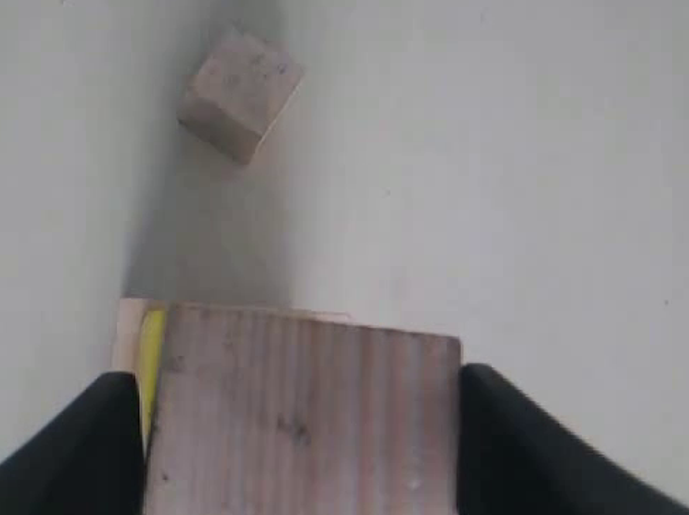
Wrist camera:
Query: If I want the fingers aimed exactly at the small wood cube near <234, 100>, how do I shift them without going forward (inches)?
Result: Move 0.9 inches left and 0.8 inches up.
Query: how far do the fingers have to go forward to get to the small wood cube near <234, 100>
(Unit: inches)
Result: Close to 7.9 inches.
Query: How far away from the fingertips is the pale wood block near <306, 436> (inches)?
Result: approx 0.6 inches
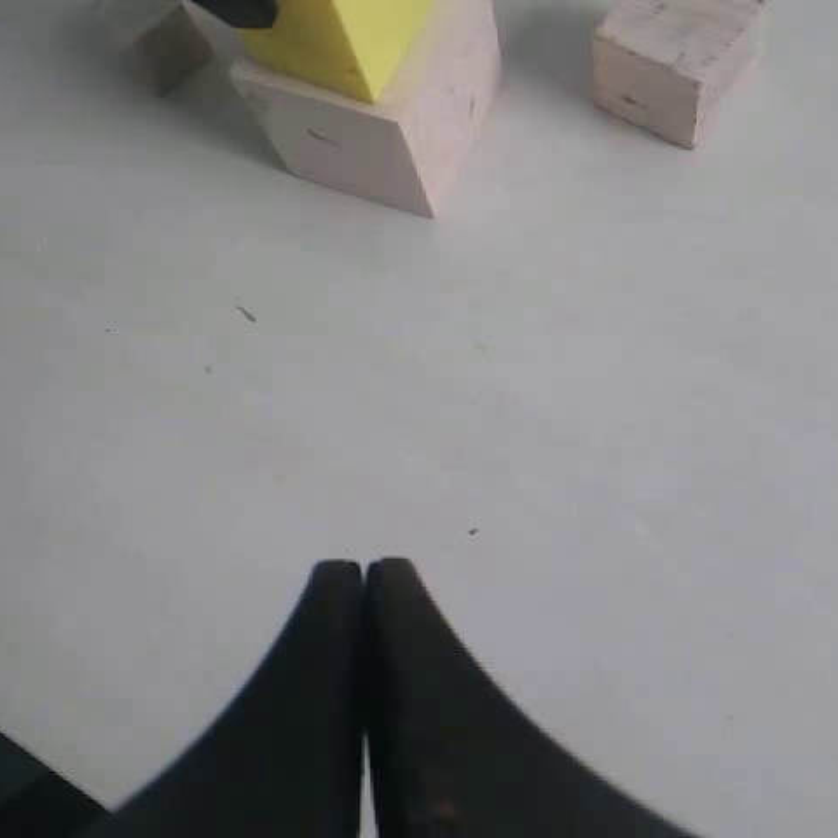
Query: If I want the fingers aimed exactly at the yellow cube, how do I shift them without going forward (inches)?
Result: Move 0.1 inches left and 3.2 inches up.
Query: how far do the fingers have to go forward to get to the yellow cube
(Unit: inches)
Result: Close to 9.0 inches.
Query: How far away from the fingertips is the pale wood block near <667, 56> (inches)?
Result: approx 11.6 inches
